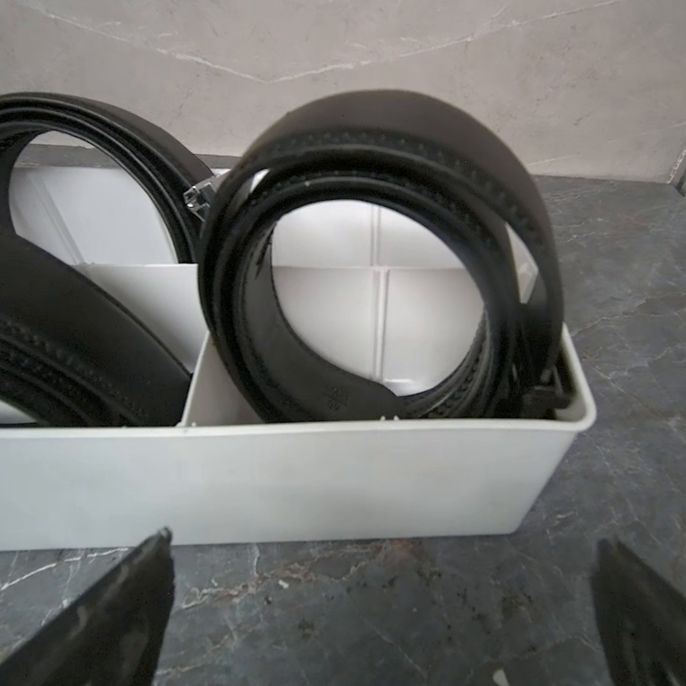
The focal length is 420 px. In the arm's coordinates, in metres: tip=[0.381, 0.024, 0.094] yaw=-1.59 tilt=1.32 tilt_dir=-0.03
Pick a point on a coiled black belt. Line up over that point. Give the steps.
Coiled black belt: at (387, 149)
Going straight down, the gripper lands at: (382, 659)
Error right in the picture: about -0.005 m
Error up in the picture: about 0.069 m
Picture right, in the arm's axes = (cos(yaw), sin(yaw)) = (cos(-1.59), sin(-1.59)) = (-0.019, -1.000)
Picture up, in the arm's axes = (-sin(yaw), cos(yaw)) = (1.000, -0.019)
Move = error right * picture right + error up * picture up = -0.005 * (-0.019, -1.000) + 0.069 * (1.000, -0.019) = (0.069, 0.004) m
Target = tip + move = (0.381, 0.024) + (0.069, 0.004) = (0.450, 0.028) m
Length of the move = sqrt(0.069^2 + 0.004^2) = 0.069 m
Lined up before moving (within 0.02 m)? 0.069 >= 0.02, so no
